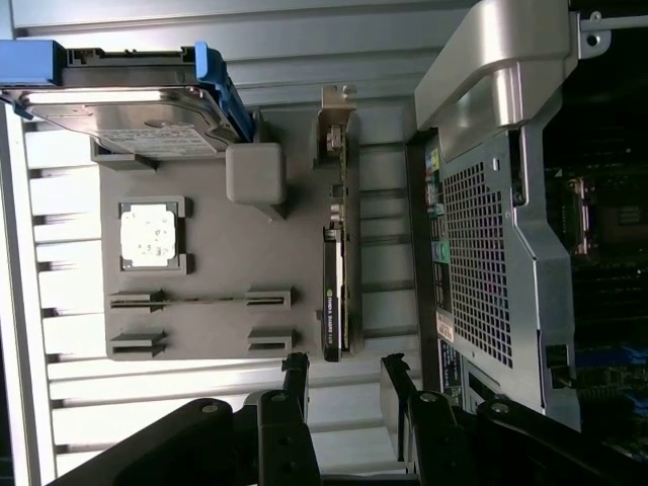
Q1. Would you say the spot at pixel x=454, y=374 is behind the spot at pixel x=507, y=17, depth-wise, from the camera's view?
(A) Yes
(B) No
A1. A

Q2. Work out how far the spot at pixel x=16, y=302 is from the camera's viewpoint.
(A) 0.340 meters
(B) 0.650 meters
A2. A

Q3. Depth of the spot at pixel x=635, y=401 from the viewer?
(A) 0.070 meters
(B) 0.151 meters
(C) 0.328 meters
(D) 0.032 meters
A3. C

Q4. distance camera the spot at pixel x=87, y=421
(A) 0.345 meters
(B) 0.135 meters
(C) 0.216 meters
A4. A

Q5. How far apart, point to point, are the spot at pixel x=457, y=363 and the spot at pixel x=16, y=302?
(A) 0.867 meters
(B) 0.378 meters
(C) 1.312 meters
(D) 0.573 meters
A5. B

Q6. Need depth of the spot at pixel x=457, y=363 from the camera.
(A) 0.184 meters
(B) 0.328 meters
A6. B

